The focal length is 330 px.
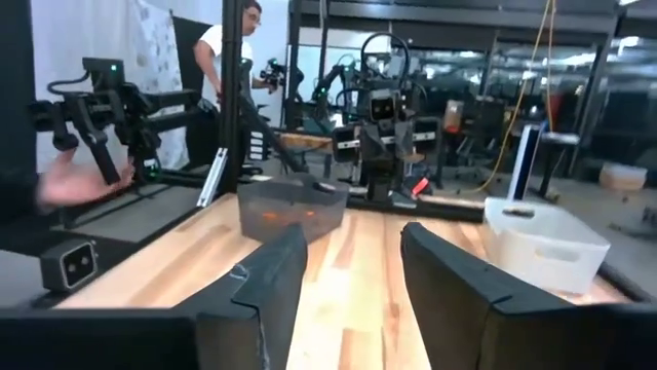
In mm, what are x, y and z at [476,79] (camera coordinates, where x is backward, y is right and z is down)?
(-3793, 1724, -1173)

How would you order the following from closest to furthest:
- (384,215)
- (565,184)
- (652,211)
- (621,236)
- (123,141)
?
1. (384,215)
2. (123,141)
3. (621,236)
4. (652,211)
5. (565,184)

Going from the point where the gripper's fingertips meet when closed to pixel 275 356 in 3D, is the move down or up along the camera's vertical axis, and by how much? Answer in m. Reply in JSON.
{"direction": "down", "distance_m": 0.018}

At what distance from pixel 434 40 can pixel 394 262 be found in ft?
12.600

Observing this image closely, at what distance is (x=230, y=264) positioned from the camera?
19.13 inches

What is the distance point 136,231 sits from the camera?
0.568 metres

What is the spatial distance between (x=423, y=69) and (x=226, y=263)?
3.868m

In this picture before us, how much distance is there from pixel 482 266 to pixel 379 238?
55.5cm

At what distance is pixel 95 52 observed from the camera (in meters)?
2.313

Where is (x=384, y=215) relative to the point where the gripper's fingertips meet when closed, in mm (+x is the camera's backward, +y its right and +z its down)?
(-637, 120, 55)

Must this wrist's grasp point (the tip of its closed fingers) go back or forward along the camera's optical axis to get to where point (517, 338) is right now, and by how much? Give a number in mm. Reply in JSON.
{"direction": "back", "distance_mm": 56}

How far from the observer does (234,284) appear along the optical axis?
0.215ft

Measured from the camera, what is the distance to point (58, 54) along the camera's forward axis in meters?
2.090

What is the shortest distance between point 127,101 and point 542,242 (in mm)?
863

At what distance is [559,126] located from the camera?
3861 millimetres

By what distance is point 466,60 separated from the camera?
3.761 metres

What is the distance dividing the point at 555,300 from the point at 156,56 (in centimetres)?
334.6

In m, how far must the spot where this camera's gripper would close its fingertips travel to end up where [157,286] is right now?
0.400

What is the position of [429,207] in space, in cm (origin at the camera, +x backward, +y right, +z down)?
(-77.7, 24.1, 5.7)

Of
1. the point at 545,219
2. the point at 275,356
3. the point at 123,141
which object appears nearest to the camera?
the point at 275,356

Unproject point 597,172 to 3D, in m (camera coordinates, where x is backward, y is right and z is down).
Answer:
(-4.084, 3.366, -0.127)

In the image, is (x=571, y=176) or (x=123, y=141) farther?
(x=571, y=176)

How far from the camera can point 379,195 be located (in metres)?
0.757

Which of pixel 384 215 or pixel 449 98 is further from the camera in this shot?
pixel 449 98

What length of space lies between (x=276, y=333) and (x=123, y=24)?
311.7 centimetres

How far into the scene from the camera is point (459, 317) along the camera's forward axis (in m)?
0.070
